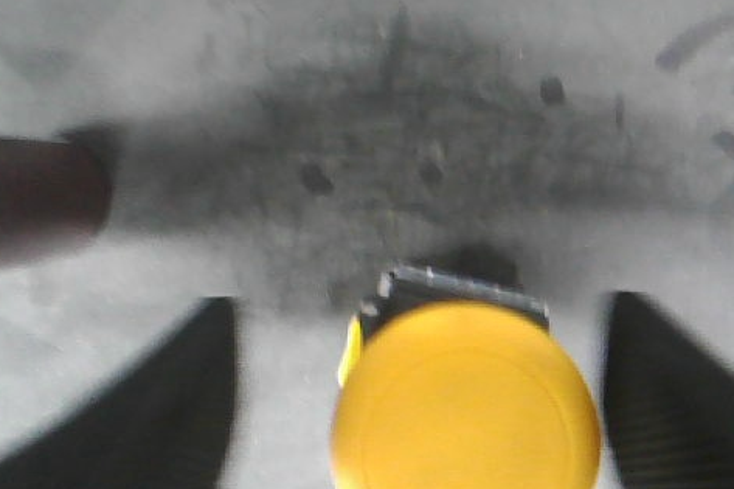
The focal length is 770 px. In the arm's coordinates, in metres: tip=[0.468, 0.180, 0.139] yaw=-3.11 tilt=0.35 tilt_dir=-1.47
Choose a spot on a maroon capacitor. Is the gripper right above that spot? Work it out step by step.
Maroon capacitor: pixel (11, 201)
Spot straight below the gripper: (422, 350)
Offset right in the image ≈ -0.076 m
Offset up in the image ≈ 0.020 m
Image right, in the arm's axes = (cos(yaw), sin(yaw)) = (cos(-3.11), sin(-3.11)) = (-1.000, -0.032)
Image up, in the arm's axes = (-sin(yaw), cos(yaw)) = (0.032, -1.000)
Move = offset right * image right + offset up * image up = -0.076 * (-1.000, -0.032) + 0.020 * (0.032, -1.000) = (0.077, -0.018) m
Goal = tip + move = (0.468, 0.180) + (0.077, -0.018) = (0.545, 0.162) m
Distance to move = sqrt(0.077^2 + (-0.018)^2) = 0.079 m
Lined up (within 0.02 m)? 0.079 >= 0.02, so no
